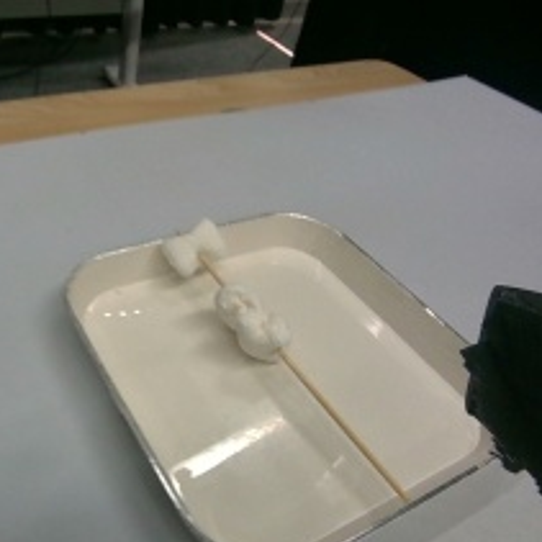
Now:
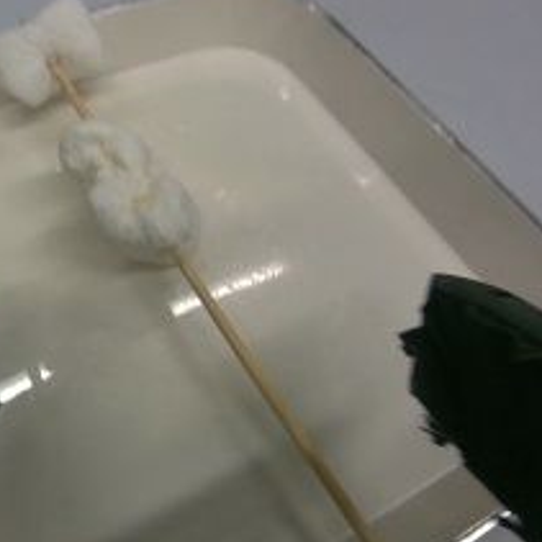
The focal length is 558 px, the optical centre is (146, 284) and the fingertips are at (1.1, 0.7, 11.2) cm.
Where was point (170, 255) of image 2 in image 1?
[277, 354]
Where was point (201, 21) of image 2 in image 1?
[271, 234]
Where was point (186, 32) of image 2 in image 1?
[263, 239]
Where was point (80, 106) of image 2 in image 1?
[218, 277]
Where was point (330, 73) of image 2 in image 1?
[346, 264]
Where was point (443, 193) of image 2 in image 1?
[418, 331]
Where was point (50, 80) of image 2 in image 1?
[197, 263]
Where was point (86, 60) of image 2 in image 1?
[217, 253]
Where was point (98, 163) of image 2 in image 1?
[239, 305]
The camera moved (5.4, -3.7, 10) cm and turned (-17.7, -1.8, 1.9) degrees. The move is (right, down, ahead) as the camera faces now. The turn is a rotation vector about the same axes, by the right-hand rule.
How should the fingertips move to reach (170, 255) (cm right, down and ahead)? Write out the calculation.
Same point in image 1: (277, 354)
Lens distortion: small
Without the rotation = (277, 354) rotated by (17.7, 1.8, -1.9) degrees = (297, 175)
Disparity in x = 297 − 170 = 127 px
Pixels from centre = 297 − 146 = 151 px
Depth = (focal length × move right − pixels from centre × move ahead) / disparity = (558 × 5.4 − 151 × 10) / 127 = (3013.2 − 1510) / 127 = 1503.2 / 127 = 11.8 cm
Right of the camera = (x − centre x) × depth / focal length = (170 − 146) × 11.8 / 558 = 0.5 cm
Down from the camera = (y − centre y) × depth / focal length = (255 − 284) × 11.8 / 558 = -0.6 cm
Offset = (right, down, depth) − fingertips = (0.5, -0.6, 11.8) − (1.1, 0.7, 11.2) = (-0.6, -1.3, 0.6) cm
If I closed now, would that point be between the fingertips? maybe
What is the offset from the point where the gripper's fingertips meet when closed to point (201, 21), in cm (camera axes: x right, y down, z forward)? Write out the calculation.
Same point in image 1: (271, 234)
Lens distortion: small
Without the rotation = (271, 234) rotated by (17.7, 1.8, -1.9) degrees = (296, 43)
Disparity in x = 296 − 201 = 95 px
Pixels from centre = 296 − 146 = 150 px
Depth = (focal length × move right − pixels from centre × move ahead) / disparity = (558 × 5.4 − 150 × 10) / 95 = (3013.2 − 1500) / 95 = 1513.2 / 95 = 15.9 cm
Right of the camera = (x − centre x) × depth / focal length = (201 − 146) × 15.9 / 558 = 1.6 cm
Down from the camera = (y − centre y) × depth / focal length = (21 − 284) × 15.9 / 558 = -7.5 cm
Offset = (right, down, depth) − fingertips = (1.6, -7.5, 15.9) − (1.1, 0.7, 11.2) = (0.5, -8.2, 4.7) cm
If I closed now, would that point be between the fingertips? no
